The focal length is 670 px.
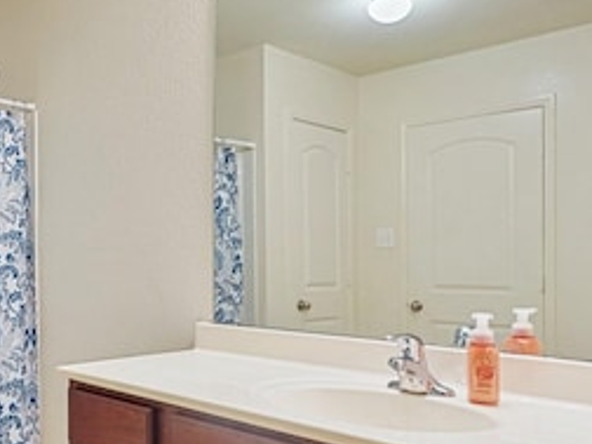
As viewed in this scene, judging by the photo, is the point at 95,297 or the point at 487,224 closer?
the point at 487,224

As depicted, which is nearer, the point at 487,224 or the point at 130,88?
the point at 487,224

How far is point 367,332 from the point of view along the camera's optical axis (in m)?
1.74

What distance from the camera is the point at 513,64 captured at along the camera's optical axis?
1.62m

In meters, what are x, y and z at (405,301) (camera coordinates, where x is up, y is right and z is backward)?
(-0.20, 0.25, -1.72)

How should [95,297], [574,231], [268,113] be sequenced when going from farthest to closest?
[95,297] > [268,113] > [574,231]

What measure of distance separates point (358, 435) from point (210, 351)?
97 centimetres

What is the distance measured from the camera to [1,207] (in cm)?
242

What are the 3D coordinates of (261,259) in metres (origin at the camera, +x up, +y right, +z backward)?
(-0.11, -0.11, -1.95)

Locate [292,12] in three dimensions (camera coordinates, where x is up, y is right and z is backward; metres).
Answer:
(0.57, -0.03, -1.91)

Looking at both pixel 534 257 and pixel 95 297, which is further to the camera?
pixel 95 297

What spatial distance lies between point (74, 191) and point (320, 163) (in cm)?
109

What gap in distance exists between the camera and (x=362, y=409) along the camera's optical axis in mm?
1522

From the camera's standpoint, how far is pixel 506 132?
1.61m

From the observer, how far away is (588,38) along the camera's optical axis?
1.54 metres

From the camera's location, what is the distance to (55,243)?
100 inches

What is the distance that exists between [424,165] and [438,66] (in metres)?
0.23

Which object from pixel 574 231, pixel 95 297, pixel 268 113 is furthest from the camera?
pixel 95 297

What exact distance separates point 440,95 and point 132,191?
106cm

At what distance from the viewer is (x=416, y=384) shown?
147 centimetres

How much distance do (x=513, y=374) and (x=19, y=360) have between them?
1792mm

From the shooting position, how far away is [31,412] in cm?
248

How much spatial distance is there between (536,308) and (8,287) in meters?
1.82
